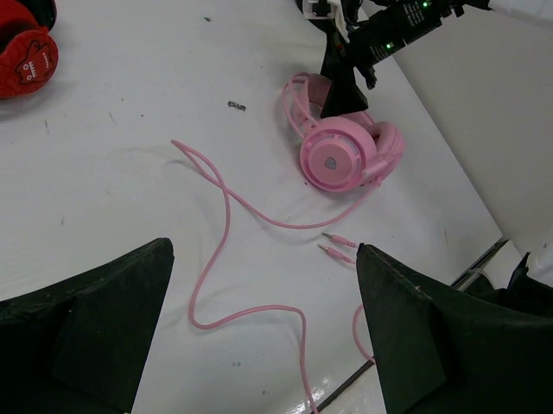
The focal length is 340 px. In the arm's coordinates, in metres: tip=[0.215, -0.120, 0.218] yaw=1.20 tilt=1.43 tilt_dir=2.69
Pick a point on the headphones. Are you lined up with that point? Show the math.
Headphones: at (348, 151)
Spot straight below the gripper: (148, 328)
Error right in the picture: about 0.187 m
Error up in the picture: about 0.226 m
Picture right, in the arm's axes = (cos(yaw), sin(yaw)) = (cos(1.20), sin(1.20)) = (0.362, 0.932)
Picture up, in the arm's axes = (-sin(yaw), cos(yaw)) = (-0.932, 0.362)
Move = error right * picture right + error up * picture up = 0.187 * (0.362, 0.932) + 0.226 * (-0.932, 0.362) = (-0.143, 0.256) m
New position = tip + move = (0.215, -0.120) + (-0.143, 0.256) = (0.072, 0.136) m
Distance to move = sqrt((-0.143)^2 + 0.256^2) = 0.293 m
Lined up (within 0.02 m)? 0.293 >= 0.02, so no
